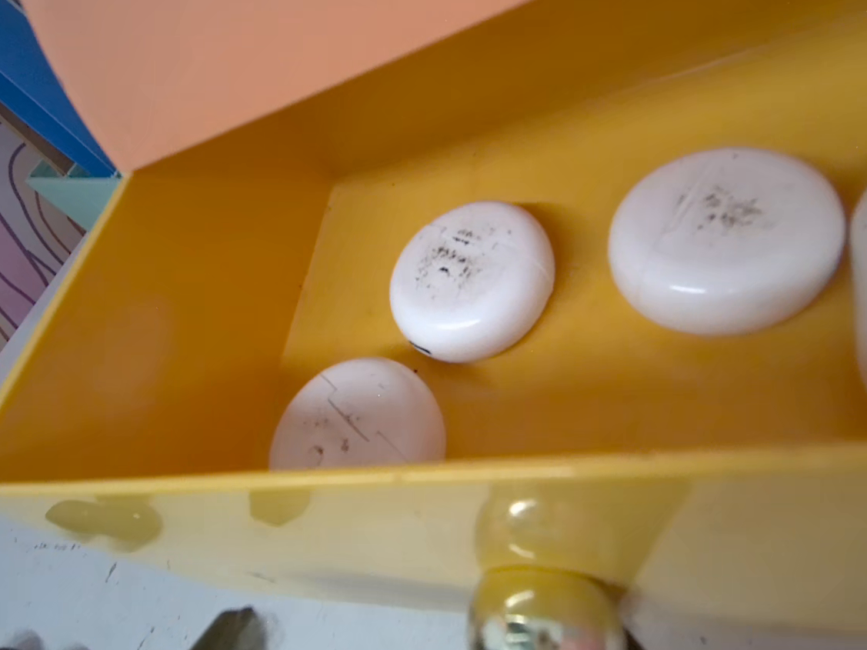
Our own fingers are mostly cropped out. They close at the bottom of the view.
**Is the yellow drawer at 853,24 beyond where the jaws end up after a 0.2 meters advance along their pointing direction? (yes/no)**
No

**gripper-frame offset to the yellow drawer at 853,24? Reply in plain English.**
In the tool frame, the offset from the fingertips to the yellow drawer at 853,24 is 11.2 centimeters to the right, 9.8 centimeters up and 9.6 centimeters forward.

